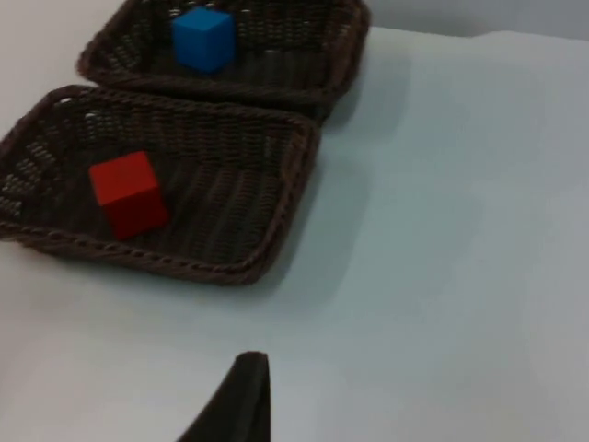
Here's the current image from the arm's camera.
[request] need width of the red cube
[centimeters]
[reply] 5.0 cm
[request] Depth of the red cube from the viewer (centimeters)?
[reply] 47.1 cm
